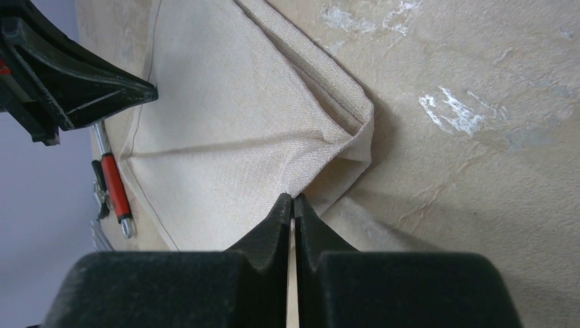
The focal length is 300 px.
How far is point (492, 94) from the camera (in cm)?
10.4
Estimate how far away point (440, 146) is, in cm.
11.9
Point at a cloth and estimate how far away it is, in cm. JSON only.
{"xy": [252, 132], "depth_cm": 20.2}
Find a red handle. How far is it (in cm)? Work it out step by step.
Pixel: (115, 187)
Endpoints: (105, 153), (124, 218)
Apparent size = sqrt((124 - 105)**2 + (218 - 153)**2) = 68 px
True size ~ 10.5 cm
Distance from the camera = focal length * true size / apparent size = 300 * 10.5 / 68 = 46.3 cm
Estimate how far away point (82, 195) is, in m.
0.62
